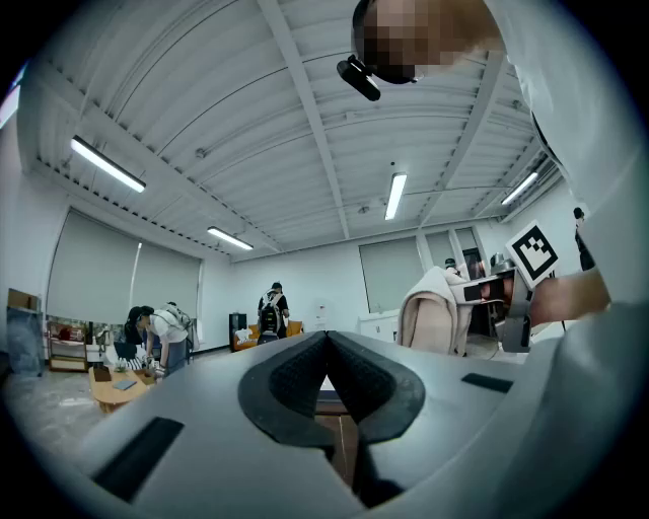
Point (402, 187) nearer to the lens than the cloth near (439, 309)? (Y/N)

N

